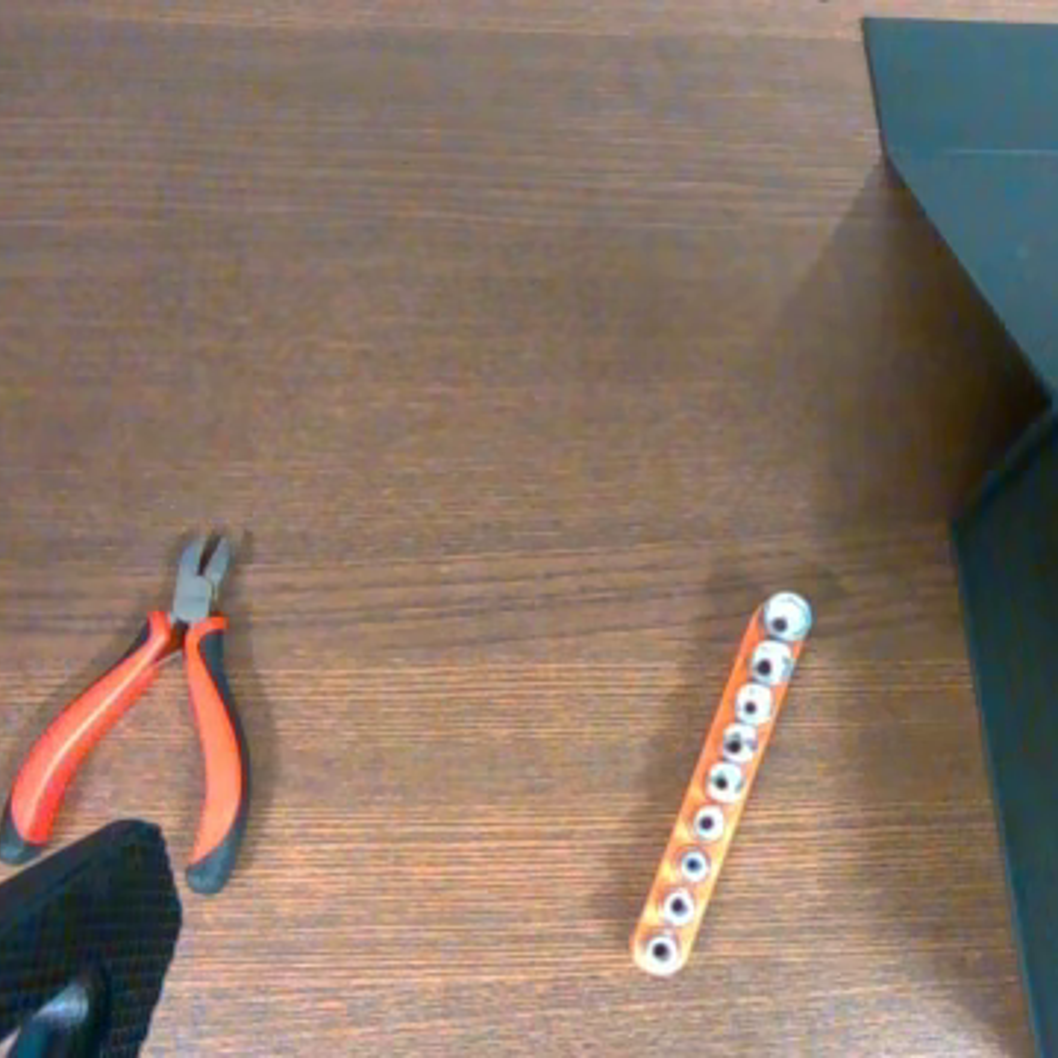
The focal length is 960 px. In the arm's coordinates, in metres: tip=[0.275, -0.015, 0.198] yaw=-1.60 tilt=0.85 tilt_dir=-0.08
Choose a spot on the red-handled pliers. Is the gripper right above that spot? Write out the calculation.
Red-handled pliers: at (180, 630)
Going straight down, the gripper lands at: (587, 903)
Offset right in the picture ~ -0.129 m
Offset up in the picture ~ 0.078 m
Picture right, in the arm's axes = (cos(yaw), sin(yaw)) = (cos(-1.60), sin(-1.60)) = (-0.029, -1.000)
Picture up, in the arm's axes = (-sin(yaw), cos(yaw)) = (1.000, -0.029)
Move = offset right * picture right + offset up * picture up = -0.129 * (-0.029, -1.000) + 0.078 * (1.000, -0.029) = (0.082, 0.127) m
Target = tip + move = (0.275, -0.015) + (0.082, 0.127) = (0.357, 0.112) m
Length of the move = sqrt(0.082**2 + 0.127**2) = 0.151 m
Lined up (within 0.02 m)? 0.151 >= 0.02, so no
